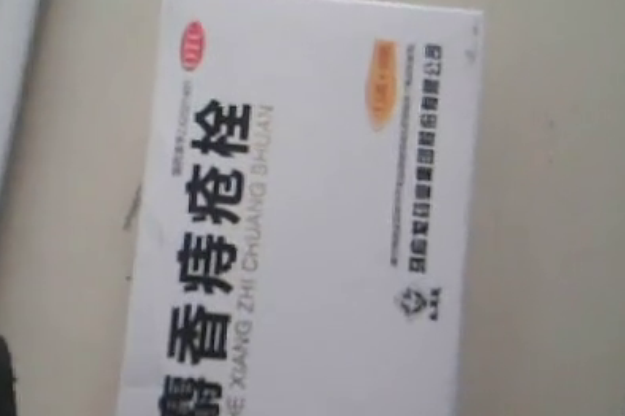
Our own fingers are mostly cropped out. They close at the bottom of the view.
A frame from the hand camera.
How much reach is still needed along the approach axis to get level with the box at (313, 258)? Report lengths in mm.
Looks like 7 mm.

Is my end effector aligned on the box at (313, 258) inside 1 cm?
No.

